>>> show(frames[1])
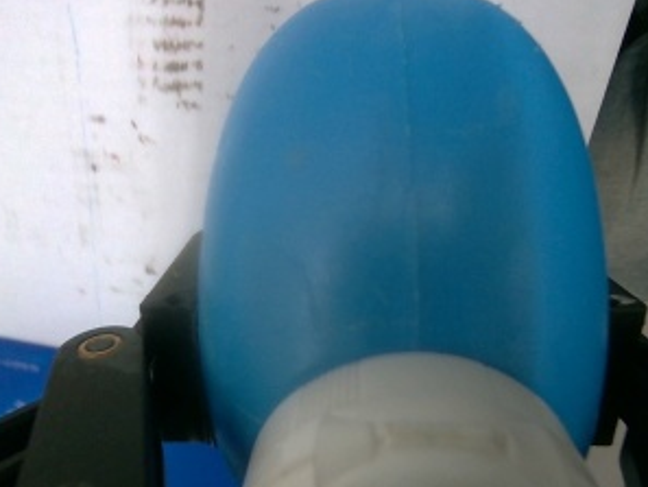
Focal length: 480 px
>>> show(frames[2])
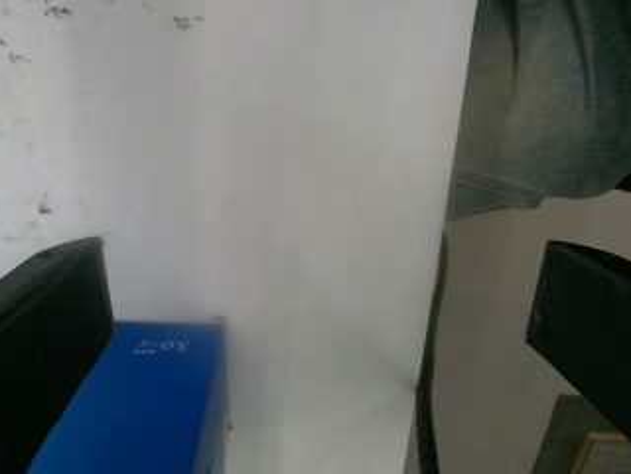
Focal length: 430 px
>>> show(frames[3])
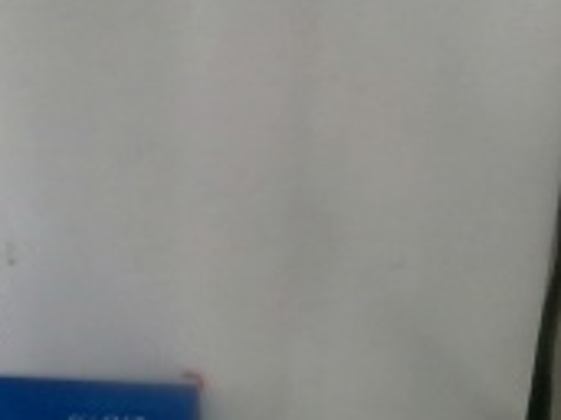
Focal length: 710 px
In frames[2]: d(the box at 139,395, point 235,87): 7.1 in
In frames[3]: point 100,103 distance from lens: 10.6 in
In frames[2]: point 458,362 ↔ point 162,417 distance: 39.3 in
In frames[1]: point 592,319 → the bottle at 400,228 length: 1.3 in
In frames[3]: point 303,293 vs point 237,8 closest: point 237,8
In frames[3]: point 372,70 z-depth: 10.3 in
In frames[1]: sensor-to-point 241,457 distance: 2.8 in
